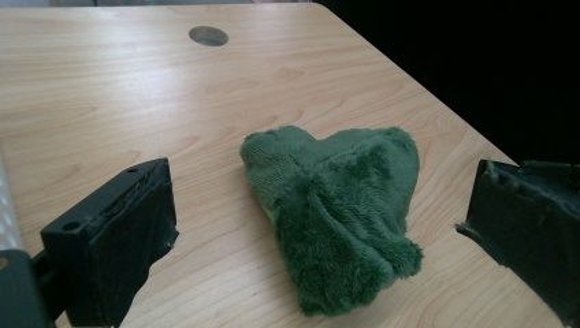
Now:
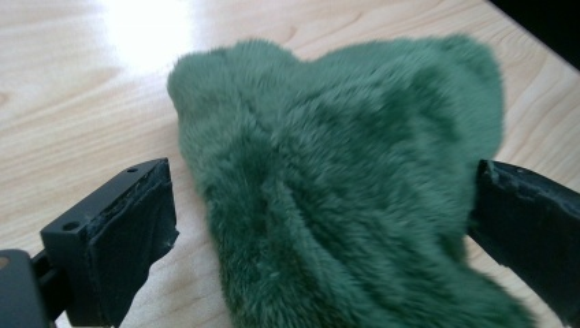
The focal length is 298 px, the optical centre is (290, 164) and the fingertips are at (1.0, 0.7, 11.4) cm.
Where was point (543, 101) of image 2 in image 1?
[463, 159]
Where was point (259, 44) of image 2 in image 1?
[291, 129]
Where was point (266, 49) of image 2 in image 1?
[296, 132]
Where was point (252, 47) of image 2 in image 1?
[288, 130]
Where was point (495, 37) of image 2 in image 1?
[433, 116]
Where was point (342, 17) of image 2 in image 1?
[331, 102]
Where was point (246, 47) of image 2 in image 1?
[285, 130]
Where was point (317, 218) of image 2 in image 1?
[331, 208]
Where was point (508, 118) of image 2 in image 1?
[438, 169]
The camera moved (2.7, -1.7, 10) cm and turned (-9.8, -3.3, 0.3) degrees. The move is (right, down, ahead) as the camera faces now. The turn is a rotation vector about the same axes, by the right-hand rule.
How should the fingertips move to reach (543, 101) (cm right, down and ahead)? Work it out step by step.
Same point in image 1: (463, 159)
Lens distortion: small
Corrected for the turn = (463, 159) rotated by (9.8, 3.3, -0.3) degrees = (490, 105)
Parallax in x = 490 - 543 = -53 px
Pixels from centre = 490 - 290 = 200 px
Depth = (focal length * move right - pixels from centre * move ahead) / parallax = (298 * 2.7 - 200 * 10) / (-53) = (804.6 - 2000) / (-53) = -1195.4 / (-53) = 22.6 cm
Right of the camera ≈ 19.5 cm
Down from the camera ≈ -4.8 cm
Offset = (right, down, depth) - fingertips = (19.5, -4.8, 22.6) - (1.0, 0.7, 11.4) = (18.5, -5.5, 11.2) cm
Is that point where the fingertips would close? no
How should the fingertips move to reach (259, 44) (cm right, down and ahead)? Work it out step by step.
Same point in image 1: (291, 129)
Lens distortion: small
Corrected for the turn = (291, 129) rotated by (9.8, 3.3, -0.3) degrees = (308, 76)
Parallax in x = 308 - 259 = 49 px
Pixels from centre = 308 - 290 = 18 px
Depth = (focal length * move right - pixels from centre * move ahead) / parallax = (298 * 2.7 - 18 * 10) / 49 = (804.6 - 180) / 49 = 624.6 / 49 = 12.7 cm
Right of the camera = (x - centre x) * depth / focal length = (259 - 290) * 12.7 / 298 = -1.3 cm
Down from the camera = (y - centre y) * depth / focal length = (44 - 164) * 12.7 / 298 = -5.1 cm
Offset = (right, down, depth) - fingertips = (-1.3, -5.1, 12.7) - (1.0, 0.7, 11.4) = (-2.3, -5.8, 1.3) cm
Is that point where the fingertips would close? no
